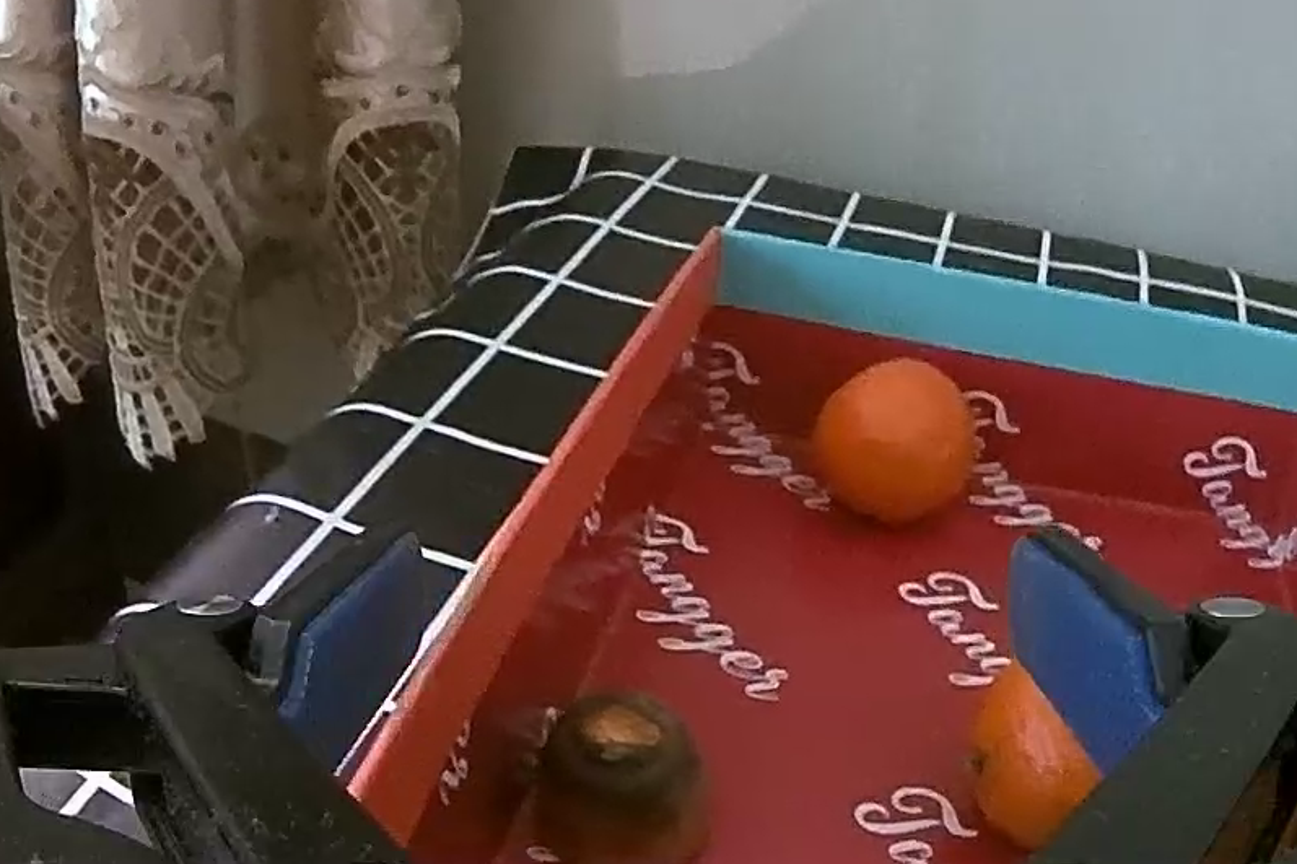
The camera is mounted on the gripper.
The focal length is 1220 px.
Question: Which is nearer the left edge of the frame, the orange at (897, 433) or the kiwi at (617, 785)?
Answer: The kiwi.

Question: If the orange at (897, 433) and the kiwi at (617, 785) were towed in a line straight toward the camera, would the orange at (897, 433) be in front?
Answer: No.

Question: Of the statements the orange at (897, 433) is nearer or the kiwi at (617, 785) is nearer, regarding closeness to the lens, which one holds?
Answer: The kiwi is nearer.

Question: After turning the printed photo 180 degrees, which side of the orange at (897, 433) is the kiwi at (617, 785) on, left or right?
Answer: Right.

